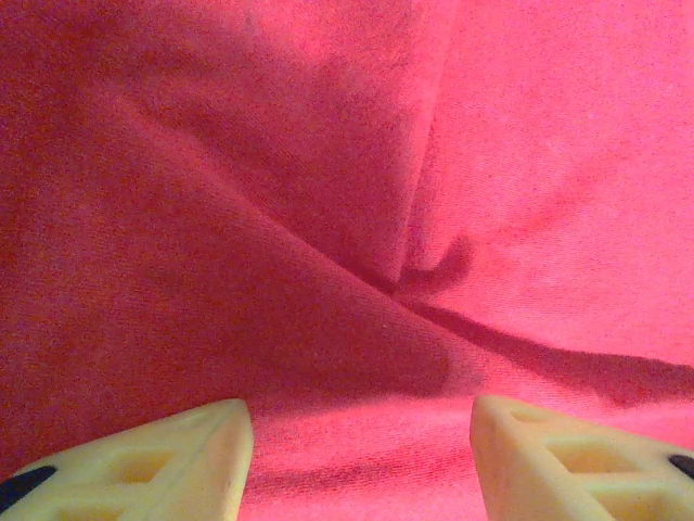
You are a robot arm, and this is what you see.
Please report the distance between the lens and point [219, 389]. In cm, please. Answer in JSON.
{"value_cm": 9.3}

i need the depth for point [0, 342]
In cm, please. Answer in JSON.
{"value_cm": 7.6}

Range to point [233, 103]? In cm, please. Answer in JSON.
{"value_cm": 8.8}

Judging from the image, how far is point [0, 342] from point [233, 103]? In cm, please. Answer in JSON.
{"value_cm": 6.3}

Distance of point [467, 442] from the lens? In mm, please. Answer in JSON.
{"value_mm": 108}

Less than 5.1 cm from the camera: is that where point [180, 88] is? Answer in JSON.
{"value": false}

